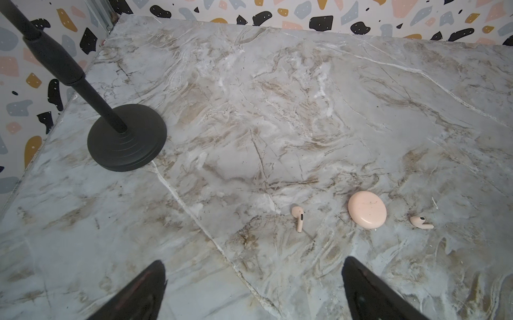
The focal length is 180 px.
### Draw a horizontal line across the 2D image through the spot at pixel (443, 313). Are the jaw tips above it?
yes

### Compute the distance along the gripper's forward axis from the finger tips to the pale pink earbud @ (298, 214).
roughly 14.1 centimeters

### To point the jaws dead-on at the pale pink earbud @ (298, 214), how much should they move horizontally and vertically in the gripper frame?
right by 6.7 centimeters; down by 8.2 centimeters

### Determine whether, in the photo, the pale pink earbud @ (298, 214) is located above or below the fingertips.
above

